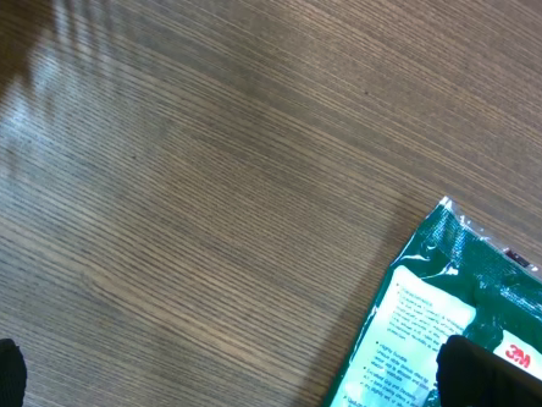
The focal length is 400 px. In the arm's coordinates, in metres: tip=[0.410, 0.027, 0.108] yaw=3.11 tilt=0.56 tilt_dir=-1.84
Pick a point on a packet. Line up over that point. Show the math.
Packet: pixel (463, 287)
Spot straight below the gripper: (197, 302)
Offset right in the image ≈ 0.153 m
Offset up in the image ≈ 0.008 m
Image right, in the arm's axes = (cos(yaw), sin(yaw)) = (cos(3.11), sin(3.11)) = (-1.000, 0.032)
Image up, in the arm's axes = (-sin(yaw), cos(yaw)) = (-0.032, -1.000)
Move = offset right · image right + offset up · image up = 0.153 · (-1.000, 0.032) + 0.008 · (-0.032, -1.000) = (-0.153, -0.003) m
New position = tip + move = (0.410, 0.027) + (-0.153, -0.003) = (0.257, 0.024) m
Length of the move = √((-0.153)² + (-0.003)²) = 0.153 m
Already lined up (within 0.02 m)? 0.153 ≥ 0.02, so no
